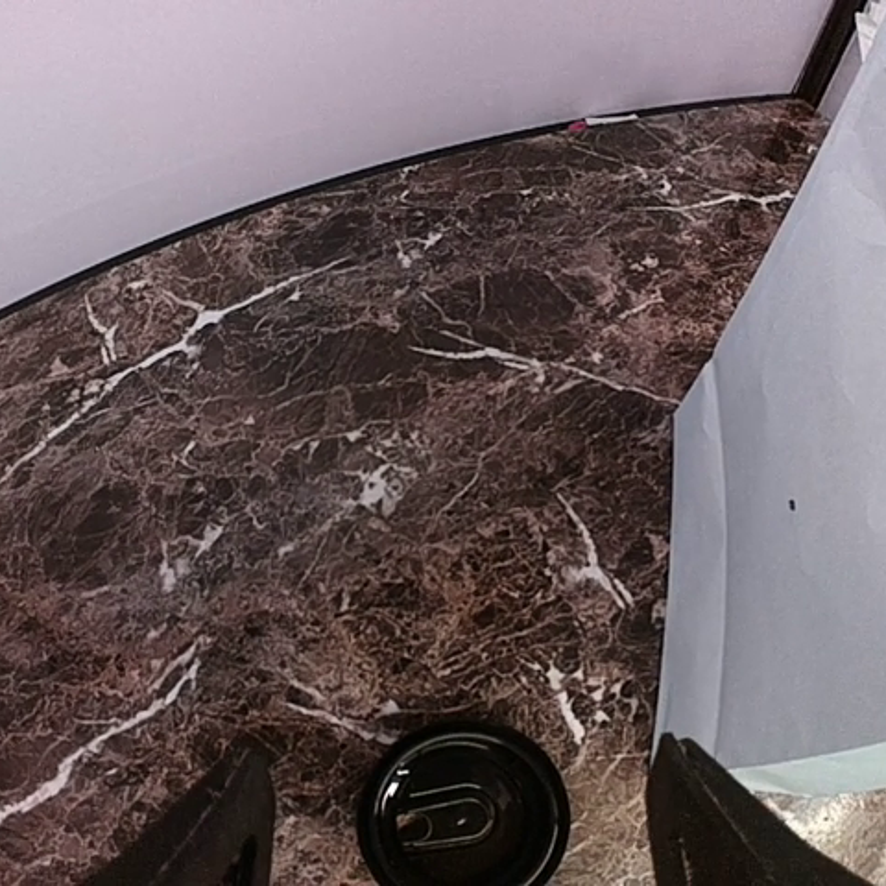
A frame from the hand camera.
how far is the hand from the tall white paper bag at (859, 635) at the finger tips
Close to 122 millimeters.
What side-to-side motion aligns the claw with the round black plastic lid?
Best guess: 5 millimeters right.
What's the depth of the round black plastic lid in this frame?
Depth: 245 millimeters.
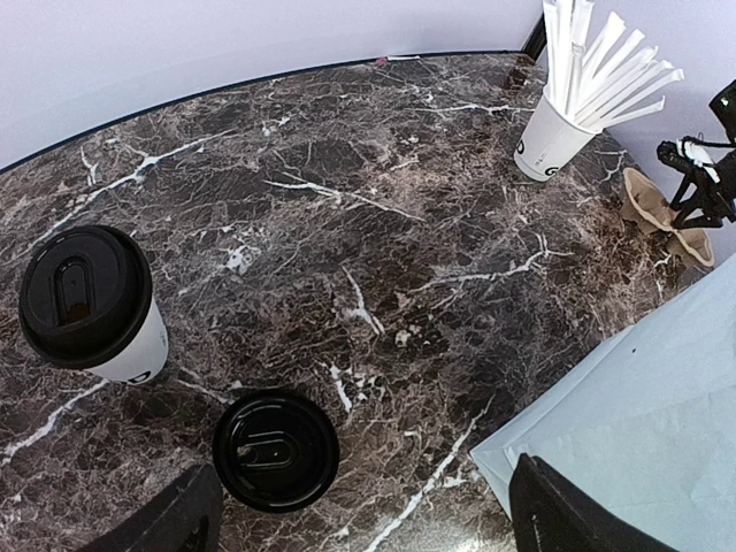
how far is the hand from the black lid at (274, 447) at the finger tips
Close to 198 millimeters.
